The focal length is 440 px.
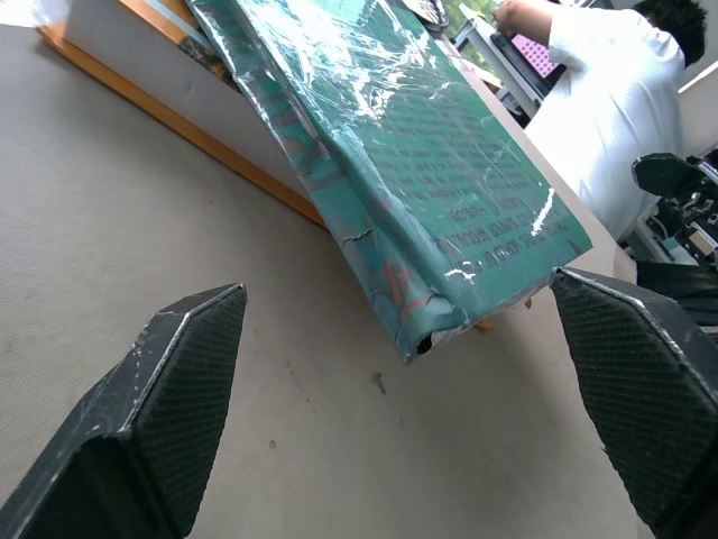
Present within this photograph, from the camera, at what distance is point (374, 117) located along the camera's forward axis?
7.04 inches

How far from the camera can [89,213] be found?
0.525 ft

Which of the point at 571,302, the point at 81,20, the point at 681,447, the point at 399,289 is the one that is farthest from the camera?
the point at 81,20

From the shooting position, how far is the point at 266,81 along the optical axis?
17.3cm

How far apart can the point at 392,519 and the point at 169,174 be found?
16.7cm

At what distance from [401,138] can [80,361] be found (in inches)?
5.46

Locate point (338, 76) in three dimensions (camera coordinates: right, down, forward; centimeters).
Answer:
(-0.9, -8.1, 18.4)

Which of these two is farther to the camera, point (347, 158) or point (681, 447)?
point (347, 158)

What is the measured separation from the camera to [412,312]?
130 mm

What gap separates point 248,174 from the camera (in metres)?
0.223

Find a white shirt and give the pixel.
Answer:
(606, 112)

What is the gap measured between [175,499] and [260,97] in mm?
147

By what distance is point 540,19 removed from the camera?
0.993 metres

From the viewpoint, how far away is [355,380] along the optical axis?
0.181 metres

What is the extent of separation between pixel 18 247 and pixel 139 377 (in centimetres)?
10.9

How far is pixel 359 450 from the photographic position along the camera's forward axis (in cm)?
16.3

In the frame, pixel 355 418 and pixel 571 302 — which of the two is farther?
pixel 355 418

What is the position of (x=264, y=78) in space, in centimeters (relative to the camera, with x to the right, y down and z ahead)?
(-3.7, -7.6, 17.3)
